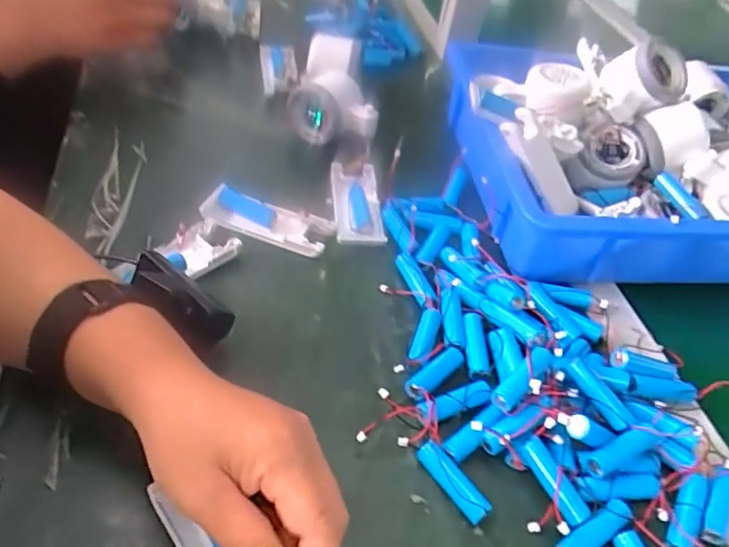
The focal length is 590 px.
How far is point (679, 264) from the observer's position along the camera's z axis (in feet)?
1.512

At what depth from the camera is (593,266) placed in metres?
0.459

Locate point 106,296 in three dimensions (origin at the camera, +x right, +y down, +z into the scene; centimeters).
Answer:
(-14.1, 1.3, 32.5)

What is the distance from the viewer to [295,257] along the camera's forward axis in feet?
1.524

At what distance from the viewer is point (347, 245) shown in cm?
47.5

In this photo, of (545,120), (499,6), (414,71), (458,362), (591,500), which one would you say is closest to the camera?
(591,500)

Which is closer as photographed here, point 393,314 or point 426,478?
point 426,478

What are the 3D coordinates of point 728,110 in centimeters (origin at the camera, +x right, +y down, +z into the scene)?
(37.1, -16.6, 60.3)

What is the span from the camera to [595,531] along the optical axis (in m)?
0.328

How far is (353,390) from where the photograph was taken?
0.379m

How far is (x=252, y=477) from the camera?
0.871ft

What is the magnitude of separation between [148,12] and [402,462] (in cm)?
48.5

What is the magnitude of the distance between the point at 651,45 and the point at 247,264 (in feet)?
1.243

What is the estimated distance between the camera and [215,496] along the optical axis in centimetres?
26.4

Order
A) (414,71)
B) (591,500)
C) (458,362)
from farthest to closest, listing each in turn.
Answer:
(414,71) → (458,362) → (591,500)

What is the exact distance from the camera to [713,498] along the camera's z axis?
34.6 cm

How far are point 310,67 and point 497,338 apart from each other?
14.73 inches

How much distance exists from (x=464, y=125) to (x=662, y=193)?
0.173m

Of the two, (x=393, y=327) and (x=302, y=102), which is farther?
(x=302, y=102)

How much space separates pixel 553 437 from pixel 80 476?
0.269 m

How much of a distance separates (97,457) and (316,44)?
0.481 meters

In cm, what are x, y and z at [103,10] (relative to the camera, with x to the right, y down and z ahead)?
(-25.6, -25.7, 58.1)

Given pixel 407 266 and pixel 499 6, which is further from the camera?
pixel 499 6
